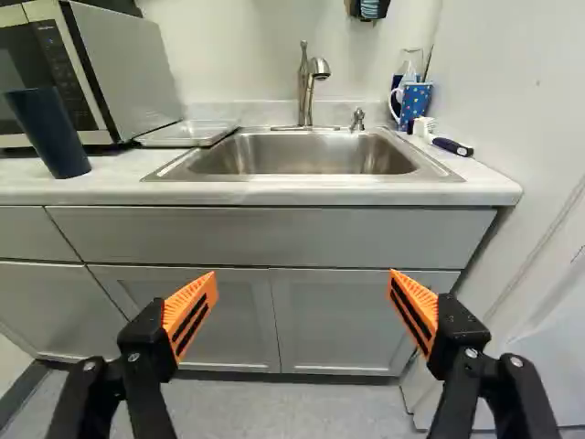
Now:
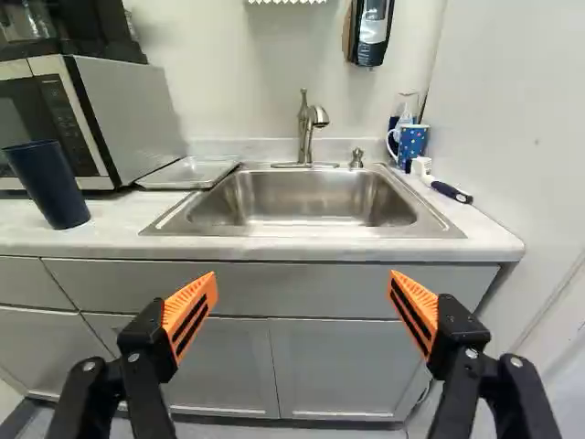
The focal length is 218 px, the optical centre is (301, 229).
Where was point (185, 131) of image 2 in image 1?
[182, 93]
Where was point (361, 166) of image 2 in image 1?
[362, 129]
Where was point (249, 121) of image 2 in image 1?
[247, 82]
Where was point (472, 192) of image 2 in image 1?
[472, 144]
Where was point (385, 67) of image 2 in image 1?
[388, 22]
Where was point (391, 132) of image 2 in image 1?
[394, 91]
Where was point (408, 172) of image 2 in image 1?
[410, 133]
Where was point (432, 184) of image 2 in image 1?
[434, 141]
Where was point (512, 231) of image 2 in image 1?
[510, 177]
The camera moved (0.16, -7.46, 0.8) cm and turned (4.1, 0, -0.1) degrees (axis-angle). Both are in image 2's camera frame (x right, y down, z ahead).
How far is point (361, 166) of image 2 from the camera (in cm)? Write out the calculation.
In image 1: (362, 129)
Lens distortion: small
With the camera's turn undone = (362, 129) rotated by (-4.1, 0, 0.1) degrees = (360, 147)
Disparity in y = 147 − 166 = -19 px
Pixels from centre = 147 − 229 = -82 px
Depth = (focal length × move down − pixels from centre × move ahead) ÷ disparity = (218 × (-7.46) − (-82) × 0.8) ÷ (-19) = (-1626.28 − (-65.6)) ÷ (-19) = -1560.68 ÷ (-19) = 82.1 cm
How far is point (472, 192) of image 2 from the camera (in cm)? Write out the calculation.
In image 1: (472, 144)
Lens distortion: small
With the camera's turn undone = (472, 144) rotated by (-4.1, 0, 0.1) degrees = (468, 162)
Disparity in y = 162 − 192 = -30 px
Pixels from centre = 162 − 229 = -67 px
Depth = (focal length × move down − pixels from centre × move ahead) ÷ disparity = (218 × (-7.46) − (-67) × 0.8) ÷ (-30) = (-1626.28 − (-53.6)) ÷ (-30) = -1572.68 ÷ (-30) = 52.4 cm
